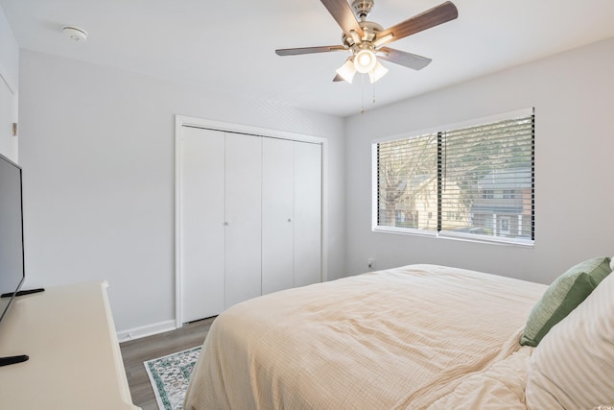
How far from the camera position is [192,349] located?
2.61 m

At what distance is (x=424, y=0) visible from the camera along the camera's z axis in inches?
72.7

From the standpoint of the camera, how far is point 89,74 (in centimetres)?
267

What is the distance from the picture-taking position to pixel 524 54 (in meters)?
2.51

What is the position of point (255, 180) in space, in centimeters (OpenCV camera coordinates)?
(-60, -28, 366)

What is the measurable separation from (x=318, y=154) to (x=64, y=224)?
9.33 ft

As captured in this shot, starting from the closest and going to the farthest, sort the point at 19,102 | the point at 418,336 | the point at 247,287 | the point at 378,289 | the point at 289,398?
the point at 289,398 → the point at 418,336 → the point at 378,289 → the point at 19,102 → the point at 247,287

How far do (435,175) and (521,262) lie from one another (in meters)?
1.20

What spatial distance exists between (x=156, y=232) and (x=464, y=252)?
3.05m

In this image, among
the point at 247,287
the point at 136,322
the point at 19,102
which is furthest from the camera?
the point at 247,287

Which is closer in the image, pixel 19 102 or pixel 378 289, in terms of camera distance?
pixel 378 289

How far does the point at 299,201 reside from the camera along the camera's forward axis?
13.3 feet

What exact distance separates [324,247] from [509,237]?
2.17 meters

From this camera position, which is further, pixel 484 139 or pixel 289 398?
pixel 484 139

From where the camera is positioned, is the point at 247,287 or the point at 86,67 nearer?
the point at 86,67

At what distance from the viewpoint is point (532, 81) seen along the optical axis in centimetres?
265

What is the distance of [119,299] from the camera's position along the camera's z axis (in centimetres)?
280

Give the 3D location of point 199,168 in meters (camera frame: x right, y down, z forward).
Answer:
(-1.13, -0.38, 3.26)

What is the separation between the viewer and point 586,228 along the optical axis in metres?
2.39

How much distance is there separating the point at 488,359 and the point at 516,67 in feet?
8.75

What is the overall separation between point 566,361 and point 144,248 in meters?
3.05

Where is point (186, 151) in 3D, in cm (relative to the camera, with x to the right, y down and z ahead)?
(-123, -55, 318)

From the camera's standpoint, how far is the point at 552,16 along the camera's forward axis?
200 cm
